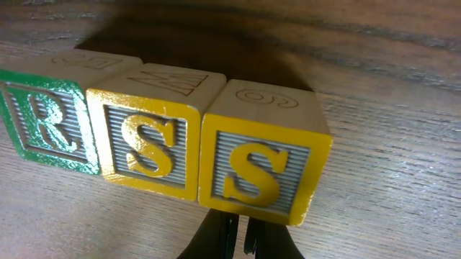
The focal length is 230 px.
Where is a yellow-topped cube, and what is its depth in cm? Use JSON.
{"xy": [266, 144], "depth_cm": 5.5}
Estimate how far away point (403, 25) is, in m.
0.06
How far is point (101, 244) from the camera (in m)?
0.15
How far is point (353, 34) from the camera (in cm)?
6.7
